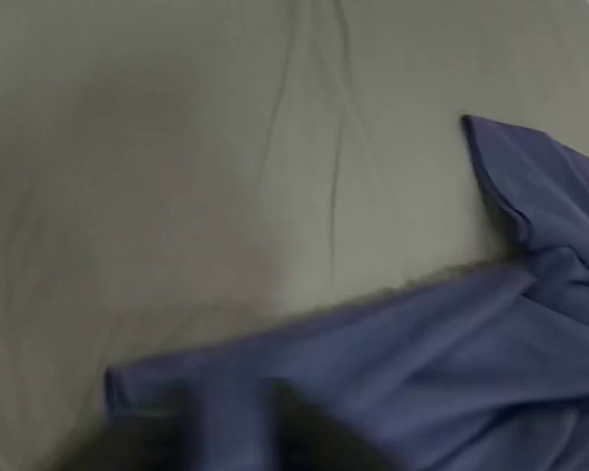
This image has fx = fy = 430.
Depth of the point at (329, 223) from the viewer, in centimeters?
20.3 centimeters
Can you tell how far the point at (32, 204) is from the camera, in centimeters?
14.0 centimeters
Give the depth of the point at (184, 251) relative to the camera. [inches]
6.4 inches
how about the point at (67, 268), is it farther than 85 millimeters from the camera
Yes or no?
Yes
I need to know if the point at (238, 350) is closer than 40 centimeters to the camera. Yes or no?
Yes
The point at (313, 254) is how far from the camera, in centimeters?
19.2 centimeters
